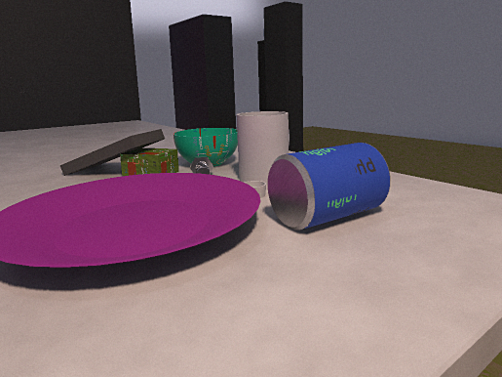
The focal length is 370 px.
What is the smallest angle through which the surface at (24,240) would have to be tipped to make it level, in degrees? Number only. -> 24
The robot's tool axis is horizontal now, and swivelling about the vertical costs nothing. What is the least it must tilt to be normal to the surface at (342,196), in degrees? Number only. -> 3
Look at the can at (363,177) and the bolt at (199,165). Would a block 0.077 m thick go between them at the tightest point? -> yep
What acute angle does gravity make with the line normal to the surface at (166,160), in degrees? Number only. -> 90
